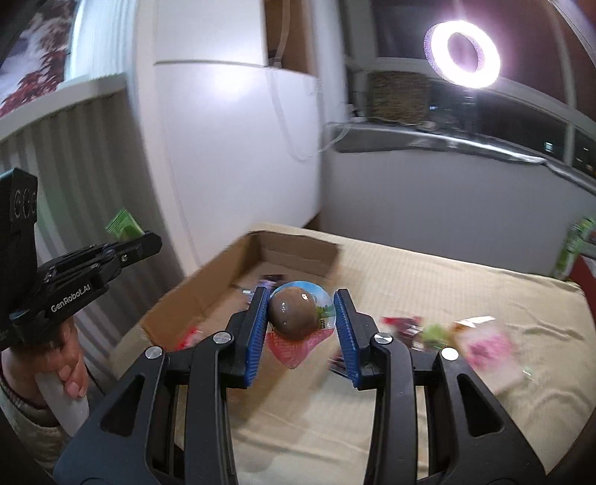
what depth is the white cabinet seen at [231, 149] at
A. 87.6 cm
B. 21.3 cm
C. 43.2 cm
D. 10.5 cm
C

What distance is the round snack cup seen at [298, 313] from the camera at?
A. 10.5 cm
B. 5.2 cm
A

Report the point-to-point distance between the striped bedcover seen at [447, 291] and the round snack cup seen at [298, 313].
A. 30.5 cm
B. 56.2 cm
A

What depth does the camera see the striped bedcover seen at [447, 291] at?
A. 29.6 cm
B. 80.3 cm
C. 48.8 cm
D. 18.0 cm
A

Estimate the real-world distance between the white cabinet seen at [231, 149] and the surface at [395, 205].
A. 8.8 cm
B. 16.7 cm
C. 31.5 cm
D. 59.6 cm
D

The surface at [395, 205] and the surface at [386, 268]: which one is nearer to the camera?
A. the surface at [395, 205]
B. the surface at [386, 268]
B

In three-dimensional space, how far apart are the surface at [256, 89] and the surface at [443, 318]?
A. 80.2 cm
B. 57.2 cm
B

